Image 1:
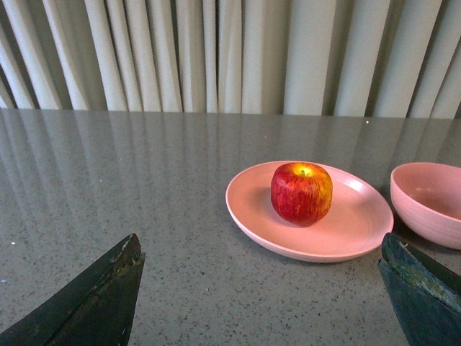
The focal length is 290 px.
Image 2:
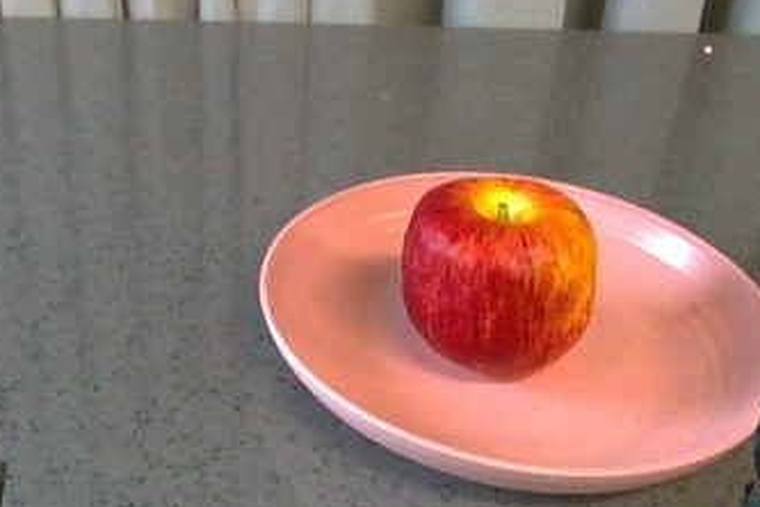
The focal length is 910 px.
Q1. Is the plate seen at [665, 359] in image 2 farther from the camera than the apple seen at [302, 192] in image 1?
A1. Yes

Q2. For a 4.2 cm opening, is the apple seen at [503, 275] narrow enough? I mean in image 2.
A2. No

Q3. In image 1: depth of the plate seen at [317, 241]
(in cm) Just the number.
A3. 31.5

